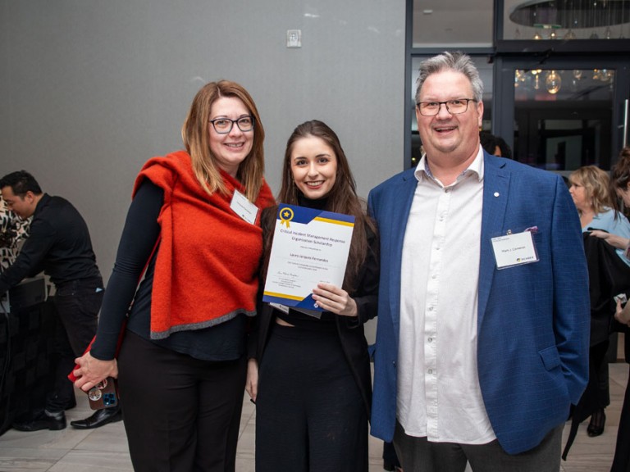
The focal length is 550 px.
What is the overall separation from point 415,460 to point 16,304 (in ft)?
9.97

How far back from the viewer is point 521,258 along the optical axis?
1.51 meters

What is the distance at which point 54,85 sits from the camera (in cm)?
501

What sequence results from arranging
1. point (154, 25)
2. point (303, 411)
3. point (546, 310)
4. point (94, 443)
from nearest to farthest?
point (546, 310) → point (303, 411) → point (94, 443) → point (154, 25)

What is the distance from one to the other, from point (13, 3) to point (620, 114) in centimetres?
565

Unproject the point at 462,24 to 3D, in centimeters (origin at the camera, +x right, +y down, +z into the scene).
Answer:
(135, -193, 501)

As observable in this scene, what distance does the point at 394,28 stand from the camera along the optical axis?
15.7 ft

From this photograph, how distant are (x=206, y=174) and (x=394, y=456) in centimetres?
191

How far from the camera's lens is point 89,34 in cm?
494

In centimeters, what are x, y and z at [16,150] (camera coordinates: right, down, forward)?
(-279, -80, 512)

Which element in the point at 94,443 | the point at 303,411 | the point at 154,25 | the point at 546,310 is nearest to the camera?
the point at 546,310

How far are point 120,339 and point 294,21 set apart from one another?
148 inches

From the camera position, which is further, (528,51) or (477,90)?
(528,51)

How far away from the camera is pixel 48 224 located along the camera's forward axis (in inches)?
141

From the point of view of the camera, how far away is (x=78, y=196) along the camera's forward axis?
16.6ft

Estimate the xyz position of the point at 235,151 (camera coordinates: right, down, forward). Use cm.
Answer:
(-27, -29, 185)

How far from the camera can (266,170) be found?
4.93 metres

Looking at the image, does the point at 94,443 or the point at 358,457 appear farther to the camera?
the point at 94,443

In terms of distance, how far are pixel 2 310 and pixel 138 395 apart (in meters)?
2.29

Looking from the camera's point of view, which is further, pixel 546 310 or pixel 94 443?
pixel 94 443

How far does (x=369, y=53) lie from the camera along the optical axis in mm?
4805

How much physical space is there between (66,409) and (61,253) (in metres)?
1.23

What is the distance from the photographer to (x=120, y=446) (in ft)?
11.4
